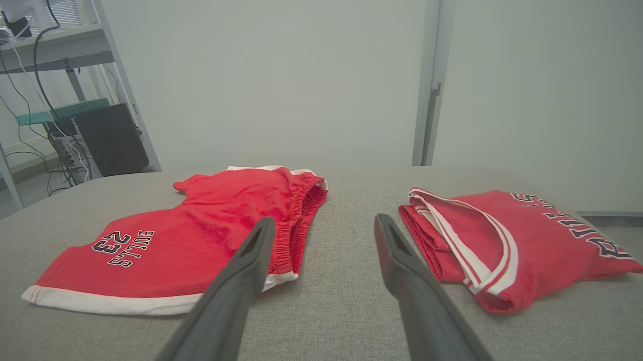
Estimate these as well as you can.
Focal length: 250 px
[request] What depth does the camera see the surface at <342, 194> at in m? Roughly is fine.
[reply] Around 0.42 m.
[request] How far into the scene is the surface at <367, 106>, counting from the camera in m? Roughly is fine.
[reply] Around 0.78 m.
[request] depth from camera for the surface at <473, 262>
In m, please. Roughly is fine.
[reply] Around 0.24 m.
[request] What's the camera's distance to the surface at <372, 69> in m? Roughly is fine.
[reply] Around 0.74 m.
